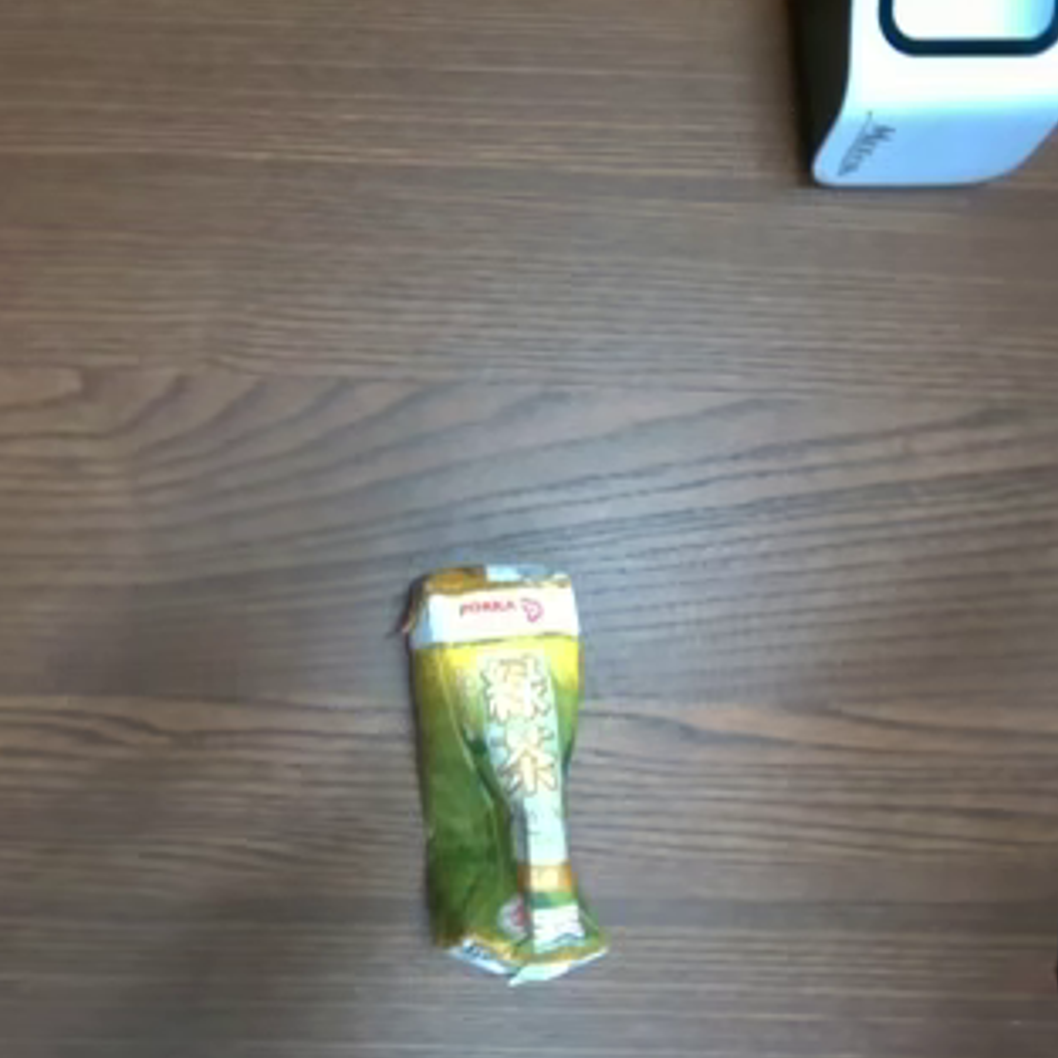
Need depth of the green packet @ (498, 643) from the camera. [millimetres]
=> 370 mm
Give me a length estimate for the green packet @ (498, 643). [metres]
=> 0.137 m
